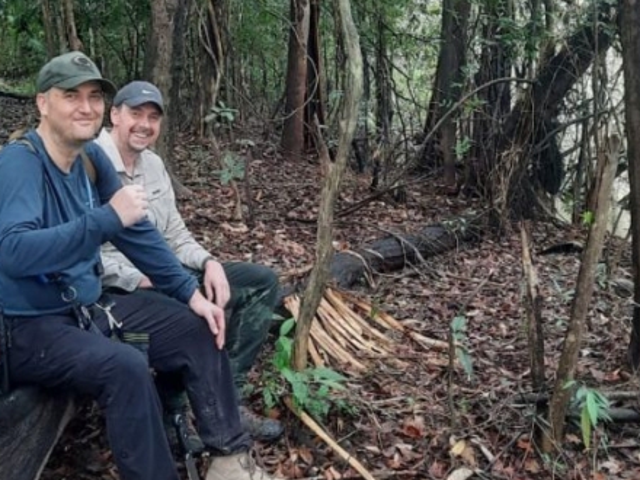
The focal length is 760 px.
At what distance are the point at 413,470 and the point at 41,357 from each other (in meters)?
1.83

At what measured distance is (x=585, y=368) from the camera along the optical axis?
4.80 metres

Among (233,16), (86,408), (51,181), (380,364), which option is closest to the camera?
(51,181)

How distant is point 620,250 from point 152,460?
523 centimetres

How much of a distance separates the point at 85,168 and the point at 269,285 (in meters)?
1.20

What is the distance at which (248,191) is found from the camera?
7546 millimetres

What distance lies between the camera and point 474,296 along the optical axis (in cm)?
632

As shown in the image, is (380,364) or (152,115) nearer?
(152,115)

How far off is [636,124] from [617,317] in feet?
6.57

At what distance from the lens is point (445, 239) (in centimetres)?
765

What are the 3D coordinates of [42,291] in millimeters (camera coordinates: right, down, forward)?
(-1078, 201, 2928)

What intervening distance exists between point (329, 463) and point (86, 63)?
211 centimetres

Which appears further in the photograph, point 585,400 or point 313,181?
point 313,181

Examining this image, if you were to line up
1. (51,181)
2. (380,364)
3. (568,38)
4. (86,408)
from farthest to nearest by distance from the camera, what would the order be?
(568,38) > (380,364) > (86,408) > (51,181)

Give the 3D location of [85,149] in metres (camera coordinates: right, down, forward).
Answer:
(-1.02, -0.39, 3.27)

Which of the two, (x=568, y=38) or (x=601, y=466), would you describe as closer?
(x=601, y=466)

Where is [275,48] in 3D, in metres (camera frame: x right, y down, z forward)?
(-0.87, -3.73, 14.82)

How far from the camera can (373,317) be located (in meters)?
5.09

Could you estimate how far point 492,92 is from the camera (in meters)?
9.23

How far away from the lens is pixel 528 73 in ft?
29.2

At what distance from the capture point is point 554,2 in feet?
28.5

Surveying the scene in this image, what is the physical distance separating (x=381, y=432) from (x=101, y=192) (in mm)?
1852

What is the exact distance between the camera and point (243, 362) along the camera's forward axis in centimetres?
396
